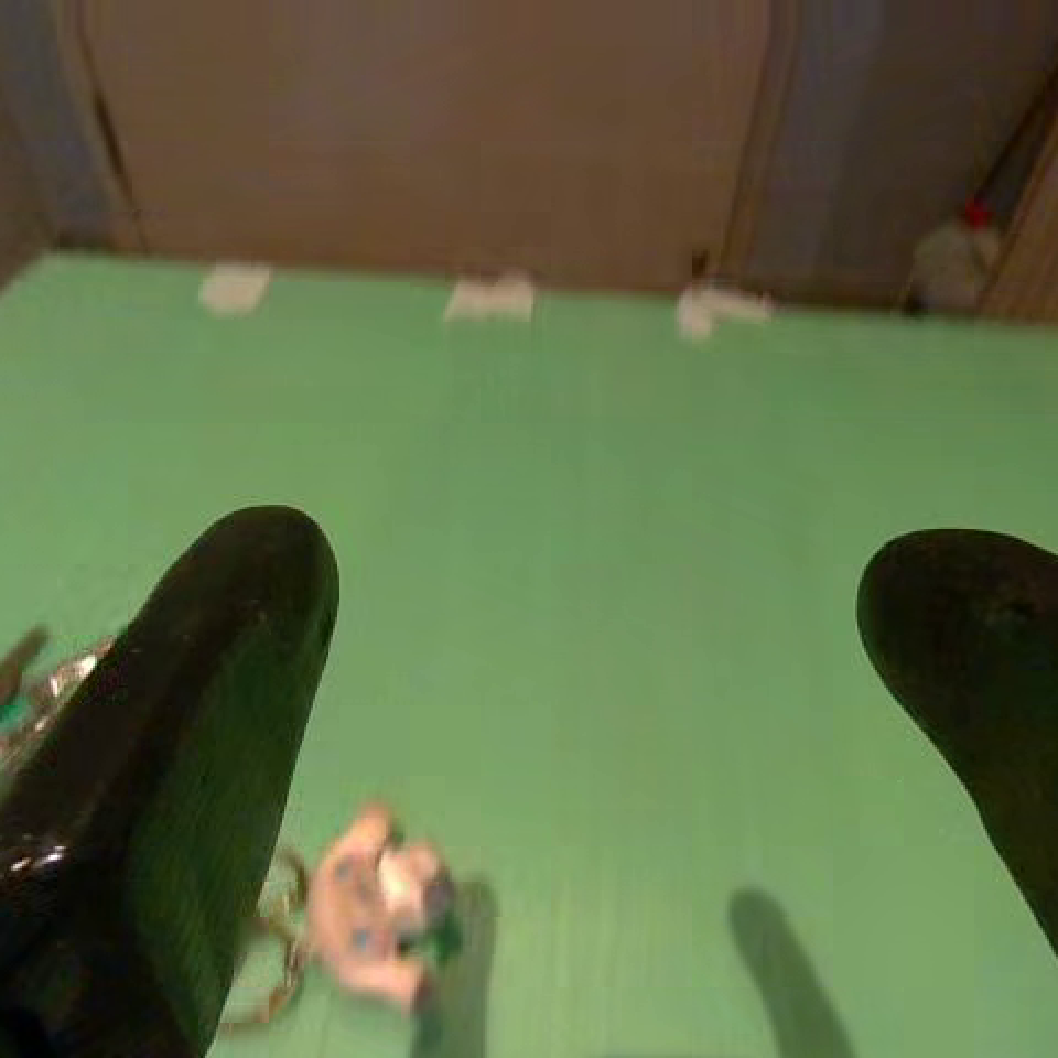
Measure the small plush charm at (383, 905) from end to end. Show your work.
True size ~ 3.5 cm
Opposite edges: (314, 883), (442, 925)
Apparent size = sqrt((442 - 314)**2 + (925 - 883)**2) = 135 px
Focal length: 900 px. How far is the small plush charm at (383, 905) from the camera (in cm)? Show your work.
Depth = focal length * true size / apparent size = 900 * 3.5 / 135 = 23.3 cm
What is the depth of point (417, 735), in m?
0.286
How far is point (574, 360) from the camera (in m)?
0.448
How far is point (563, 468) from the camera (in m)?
0.386
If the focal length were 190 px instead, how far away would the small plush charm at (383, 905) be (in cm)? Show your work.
Depth = focal length * true size / apparent size = 190 * 3.5 / 135 = 4.9 cm
